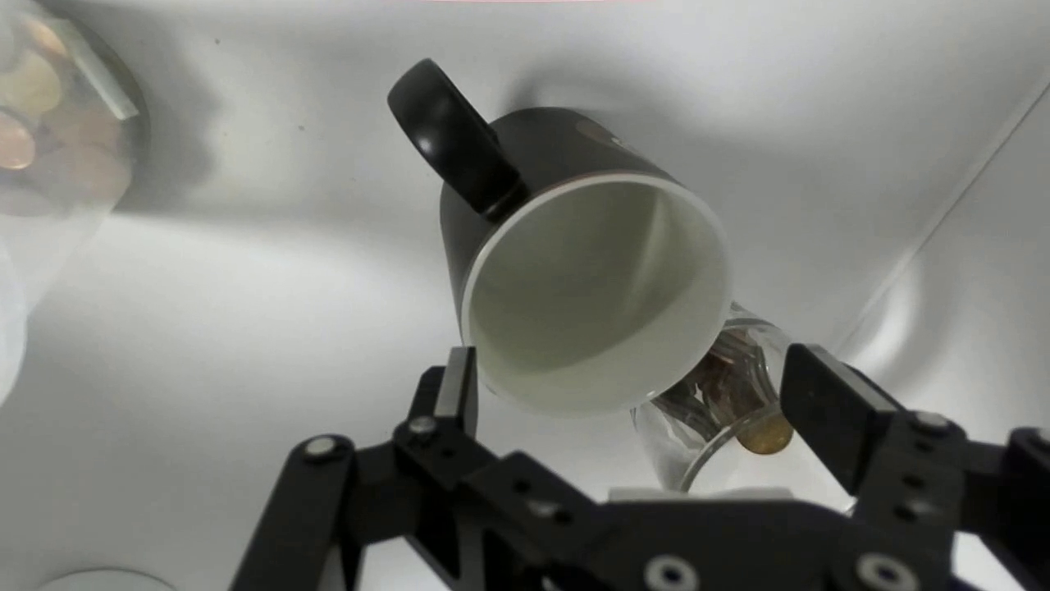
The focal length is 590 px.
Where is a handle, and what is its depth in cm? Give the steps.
Position in the image: (449, 134)
Edge pixels: (430, 165), (483, 120)
Size in pixels = sqrt((483 - 430)^2 + (165 - 120)^2) = 70 px
Physical size ≈ 1.8 cm
Depth = focal length * physical size / size in pixels = 590 * 1.8 / 70 = 15.2 cm
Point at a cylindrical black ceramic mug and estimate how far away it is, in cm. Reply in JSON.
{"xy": [588, 265], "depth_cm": 25.0}
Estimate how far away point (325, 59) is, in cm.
21.7
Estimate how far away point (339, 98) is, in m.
0.224
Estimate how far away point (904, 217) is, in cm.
30.2
